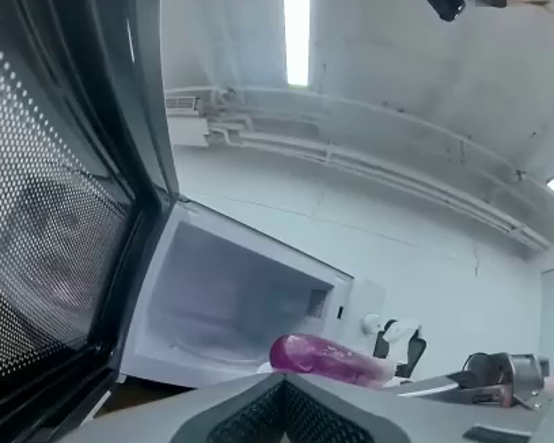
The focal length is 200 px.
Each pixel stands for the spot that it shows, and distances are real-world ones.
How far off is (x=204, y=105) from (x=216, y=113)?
0.668 feet

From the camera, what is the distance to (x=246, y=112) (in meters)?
2.80

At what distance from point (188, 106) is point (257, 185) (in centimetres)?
142.2

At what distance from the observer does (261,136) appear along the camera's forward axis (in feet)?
8.41

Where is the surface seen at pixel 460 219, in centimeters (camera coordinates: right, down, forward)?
(267.5, -16.3, 240.7)

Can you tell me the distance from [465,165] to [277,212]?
2.62 meters

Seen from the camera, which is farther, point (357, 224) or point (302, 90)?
point (357, 224)

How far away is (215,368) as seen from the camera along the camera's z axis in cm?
22.1

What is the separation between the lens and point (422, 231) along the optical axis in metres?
2.36

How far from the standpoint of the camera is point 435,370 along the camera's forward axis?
155.4cm

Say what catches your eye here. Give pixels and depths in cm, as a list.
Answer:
- eggplant (322,359): 12.0 cm

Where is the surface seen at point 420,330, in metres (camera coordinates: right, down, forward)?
(1.296, 0.927, 1.410)

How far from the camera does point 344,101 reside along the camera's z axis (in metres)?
1.98

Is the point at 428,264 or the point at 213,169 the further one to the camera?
the point at 213,169

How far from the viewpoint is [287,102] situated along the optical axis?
2688 mm

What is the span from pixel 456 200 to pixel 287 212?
2.16 m

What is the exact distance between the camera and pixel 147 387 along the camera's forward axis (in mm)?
185

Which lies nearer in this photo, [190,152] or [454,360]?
[454,360]
